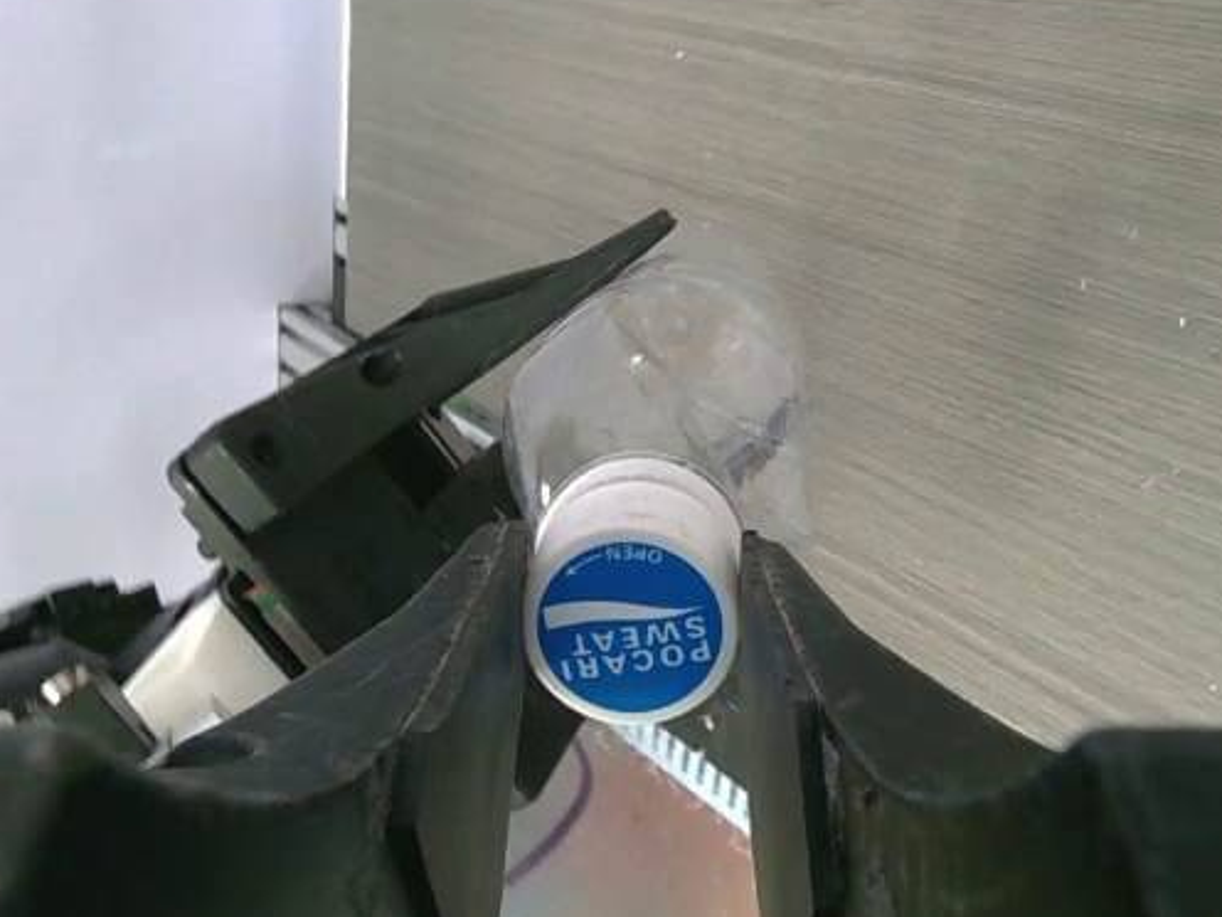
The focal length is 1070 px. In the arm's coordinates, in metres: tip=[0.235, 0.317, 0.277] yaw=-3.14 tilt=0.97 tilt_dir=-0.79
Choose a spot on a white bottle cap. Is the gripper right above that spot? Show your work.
White bottle cap: pixel (636, 546)
Spot straight below the gripper: (632, 560)
Offset right in the image ≈ 0.009 m
Offset up in the image ≈ 0.007 m
Image right, in the arm's axes = (cos(yaw), sin(yaw)) = (cos(-3.14), sin(-3.14)) = (-1.000, -0.002)
Image up, in the arm's axes = (-sin(yaw), cos(yaw)) = (0.002, -1.000)
Move = offset right · image right + offset up · image up = 0.009 · (-1.000, -0.002) + 0.007 · (0.002, -1.000) = (-0.009, -0.007) m
New position = tip + move = (0.235, 0.317) + (-0.009, -0.007) = (0.226, 0.310) m
Length of the move = √((-0.009)² + (-0.007)²) = 0.011 m
Lined up (within 0.02 m)? 0.011 < 0.02, so yes
